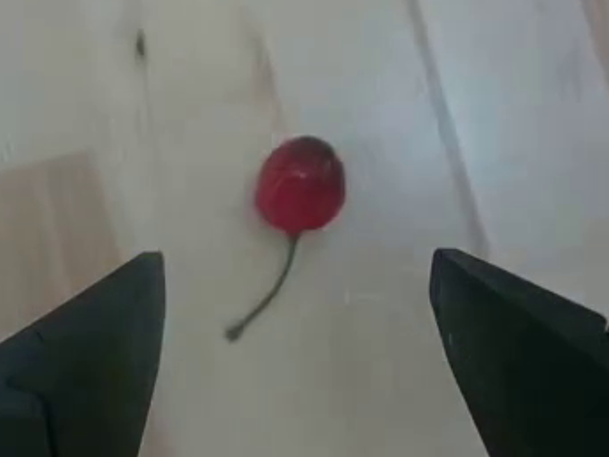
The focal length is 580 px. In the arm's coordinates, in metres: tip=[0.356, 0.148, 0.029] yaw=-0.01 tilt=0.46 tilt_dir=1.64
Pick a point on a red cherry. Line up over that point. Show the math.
Red cherry: at (297, 184)
Going straight down, the gripper lands at: (292, 259)
Gap right in the image ≈ 0.001 m
Gap up in the image ≈ 0.018 m
Image right, in the arm's axes = (cos(yaw), sin(yaw)) = (cos(-0.01), sin(-0.01)) = (1.000, -0.010)
Image up, in the arm's axes = (-sin(yaw), cos(yaw)) = (0.010, 1.000)
Move = gap right × image right + gap up × image up = 0.001 × (1.000, -0.010) + 0.018 × (0.010, 1.000) = (0.001, 0.018) m
New position = tip + move = (0.356, 0.148) + (0.001, 0.018) = (0.357, 0.166) m
Length of the move = √(0.001² + 0.018²) = 0.018 m
Lined up already (within 0.02 m)? 0.018 < 0.02, so yes
